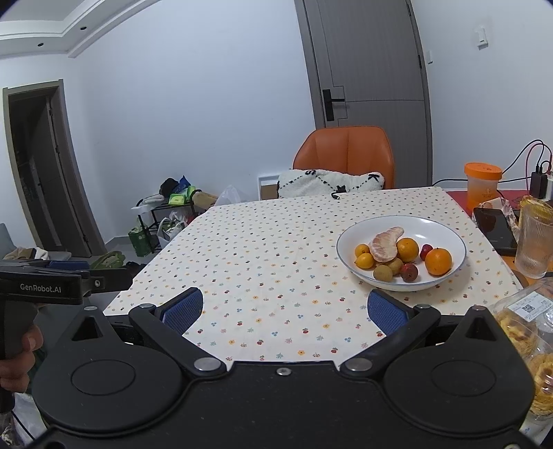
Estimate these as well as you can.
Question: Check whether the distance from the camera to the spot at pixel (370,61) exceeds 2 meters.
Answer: No.

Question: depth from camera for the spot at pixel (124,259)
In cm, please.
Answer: 222.6 centimeters or so.

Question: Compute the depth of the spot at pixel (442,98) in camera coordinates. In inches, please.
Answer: 50.7 inches or so.

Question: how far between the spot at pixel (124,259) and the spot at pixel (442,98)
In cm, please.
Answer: Around 303.0 centimeters, point to point.

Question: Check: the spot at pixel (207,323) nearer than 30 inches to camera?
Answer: Yes.

